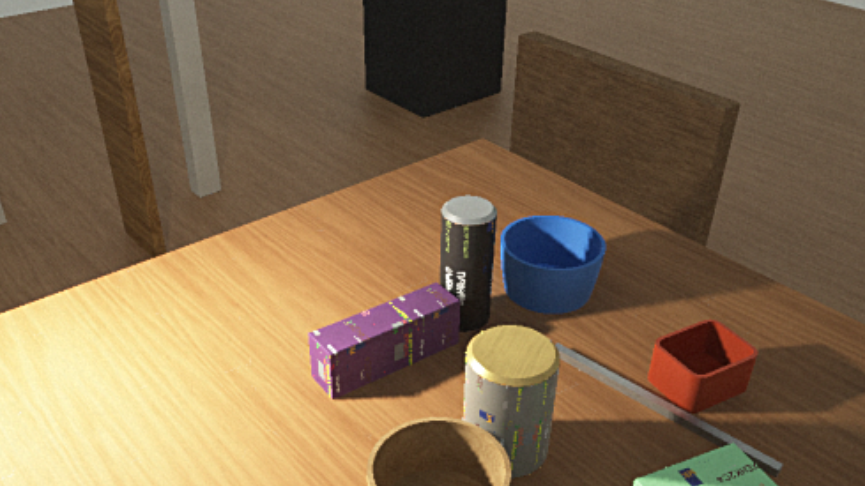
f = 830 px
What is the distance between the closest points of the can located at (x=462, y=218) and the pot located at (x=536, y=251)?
Around 2.9 cm.

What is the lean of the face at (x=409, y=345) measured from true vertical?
Around 0°.

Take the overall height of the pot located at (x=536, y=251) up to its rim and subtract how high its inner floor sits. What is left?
Around 5.8 cm.

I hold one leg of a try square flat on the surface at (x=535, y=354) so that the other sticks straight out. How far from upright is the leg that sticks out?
Around 0°.

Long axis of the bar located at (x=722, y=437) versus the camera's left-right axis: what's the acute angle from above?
Around 43°.

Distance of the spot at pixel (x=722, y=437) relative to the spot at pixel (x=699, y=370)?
Around 9.6 cm.

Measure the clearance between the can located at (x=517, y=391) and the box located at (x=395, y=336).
Around 10.1 cm.

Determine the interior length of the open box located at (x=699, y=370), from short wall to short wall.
Around 7.3 cm.

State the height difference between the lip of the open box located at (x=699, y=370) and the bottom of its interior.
Around 3.9 cm.

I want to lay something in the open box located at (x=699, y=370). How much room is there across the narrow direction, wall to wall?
Around 5.7 cm.

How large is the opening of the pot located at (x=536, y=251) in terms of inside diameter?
Around 10.3 cm.

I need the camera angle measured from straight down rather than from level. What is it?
Around 58°.

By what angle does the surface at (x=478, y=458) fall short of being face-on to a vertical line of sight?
Around 89°.

